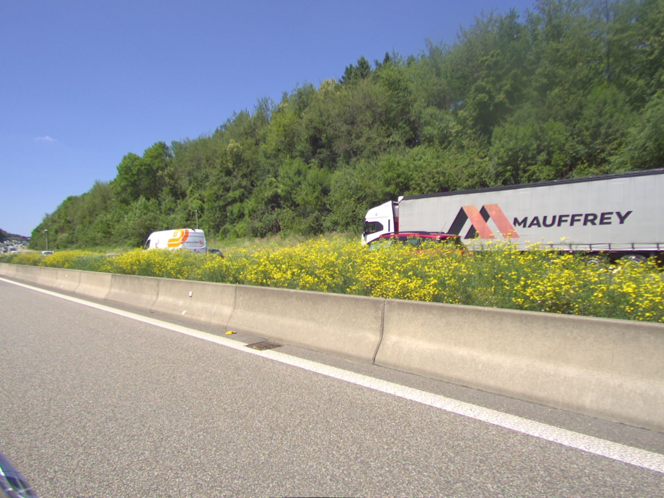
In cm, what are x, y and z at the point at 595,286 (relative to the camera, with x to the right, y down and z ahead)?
(281, 39, 452)

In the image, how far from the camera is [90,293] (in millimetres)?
13633

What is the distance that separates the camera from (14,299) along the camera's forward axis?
1339 centimetres

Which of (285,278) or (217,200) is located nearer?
(285,278)

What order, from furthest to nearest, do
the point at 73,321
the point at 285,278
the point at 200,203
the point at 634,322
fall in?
the point at 200,203 > the point at 73,321 > the point at 285,278 > the point at 634,322

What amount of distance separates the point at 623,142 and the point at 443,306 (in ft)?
106

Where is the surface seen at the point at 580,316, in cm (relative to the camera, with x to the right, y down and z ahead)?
(231, 61, 394)

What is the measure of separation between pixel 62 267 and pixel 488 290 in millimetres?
18610

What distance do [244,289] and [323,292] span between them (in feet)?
6.63

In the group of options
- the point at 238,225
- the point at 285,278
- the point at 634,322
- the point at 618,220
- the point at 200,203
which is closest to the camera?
the point at 634,322

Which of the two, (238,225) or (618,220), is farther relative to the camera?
(238,225)

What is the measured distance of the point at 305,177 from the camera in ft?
150

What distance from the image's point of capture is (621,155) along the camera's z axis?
28.3 m

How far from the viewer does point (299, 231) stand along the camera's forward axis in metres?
43.4

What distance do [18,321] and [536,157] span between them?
1160 inches

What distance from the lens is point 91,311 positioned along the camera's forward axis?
1042 centimetres

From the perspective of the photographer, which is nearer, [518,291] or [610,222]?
[518,291]

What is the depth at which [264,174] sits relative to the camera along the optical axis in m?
60.9

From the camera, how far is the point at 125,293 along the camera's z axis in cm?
1164

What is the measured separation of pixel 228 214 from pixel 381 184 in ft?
102

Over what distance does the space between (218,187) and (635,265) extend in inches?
2489

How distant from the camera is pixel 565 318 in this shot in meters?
4.00

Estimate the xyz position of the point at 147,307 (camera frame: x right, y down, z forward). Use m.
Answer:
(-4.63, 1.42, 10.23)
